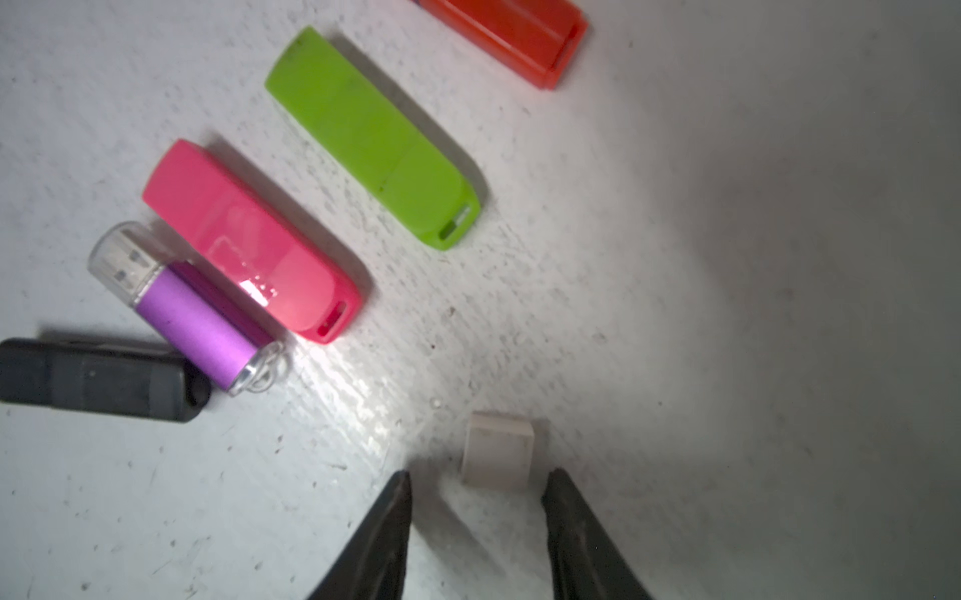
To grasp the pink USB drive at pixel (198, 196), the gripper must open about 1.9 cm.
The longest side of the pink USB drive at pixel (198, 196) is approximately 5.8 cm.
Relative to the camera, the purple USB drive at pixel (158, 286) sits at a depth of 8.5 cm.
